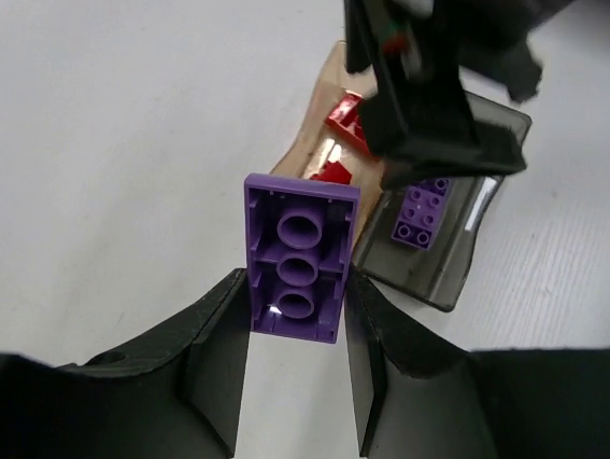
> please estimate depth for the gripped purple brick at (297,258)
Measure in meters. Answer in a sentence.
The gripped purple brick at (297,258) is at a depth of 0.128 metres.
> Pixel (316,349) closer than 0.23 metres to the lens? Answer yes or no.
no
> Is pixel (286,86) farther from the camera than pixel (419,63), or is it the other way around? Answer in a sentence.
Of pixel (286,86) and pixel (419,63), the one farther from the camera is pixel (286,86).
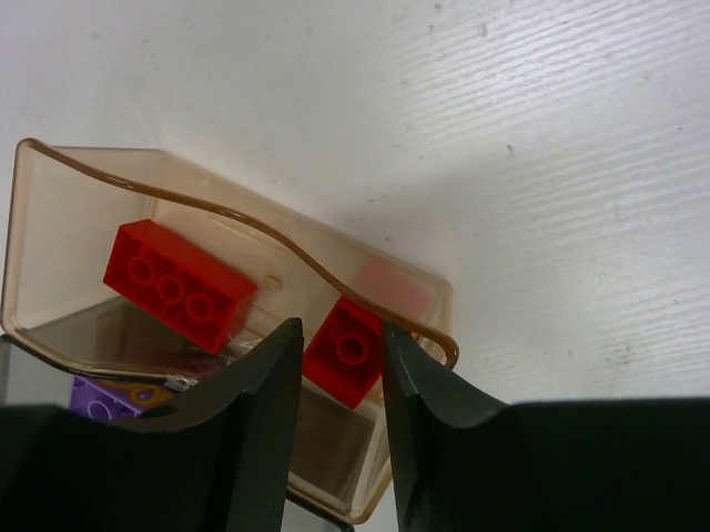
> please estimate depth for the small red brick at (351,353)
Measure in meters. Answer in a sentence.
The small red brick at (351,353) is at a depth of 0.178 metres.
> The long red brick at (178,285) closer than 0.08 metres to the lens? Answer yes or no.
no
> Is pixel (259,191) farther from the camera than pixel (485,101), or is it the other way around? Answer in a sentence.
Of pixel (259,191) and pixel (485,101), the one farther from the camera is pixel (259,191).
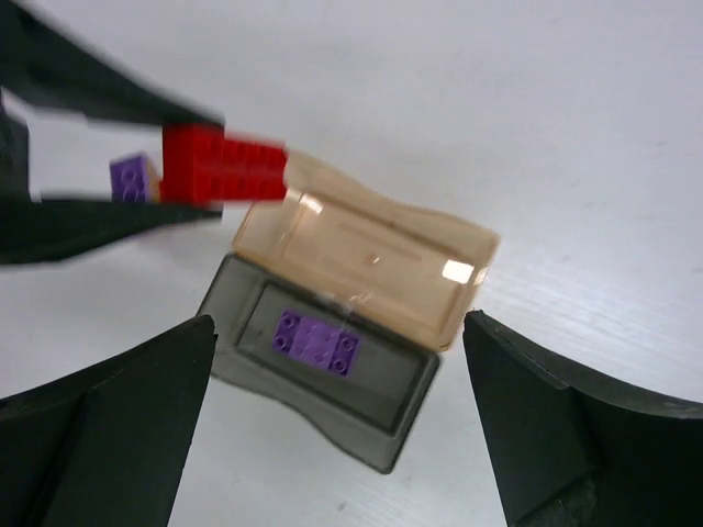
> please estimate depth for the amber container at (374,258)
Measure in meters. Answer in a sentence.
The amber container at (374,258) is at a depth of 0.340 metres.
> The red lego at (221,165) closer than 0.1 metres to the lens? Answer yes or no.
no
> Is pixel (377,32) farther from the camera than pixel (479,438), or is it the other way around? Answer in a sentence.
Of pixel (377,32) and pixel (479,438), the one farther from the camera is pixel (377,32).
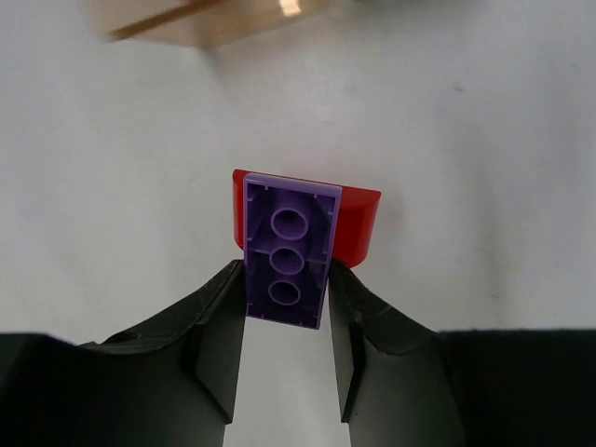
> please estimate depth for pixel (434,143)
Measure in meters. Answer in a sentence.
Pixel (434,143) is at a depth of 0.175 metres.
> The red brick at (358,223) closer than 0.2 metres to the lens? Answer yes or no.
yes
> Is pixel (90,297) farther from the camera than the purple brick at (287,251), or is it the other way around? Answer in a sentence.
Of pixel (90,297) and the purple brick at (287,251), the one farther from the camera is pixel (90,297).
